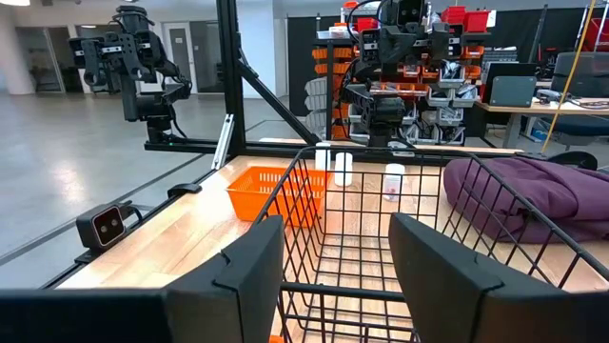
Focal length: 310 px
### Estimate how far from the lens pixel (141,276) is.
approx. 36.0cm

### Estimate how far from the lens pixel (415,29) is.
approx. 54.3cm

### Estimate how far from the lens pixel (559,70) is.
approx. 271.7cm

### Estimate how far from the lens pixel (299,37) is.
approx. 459.4cm

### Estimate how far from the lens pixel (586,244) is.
approx. 40.2cm

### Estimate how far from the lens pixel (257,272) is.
approx. 7.0cm

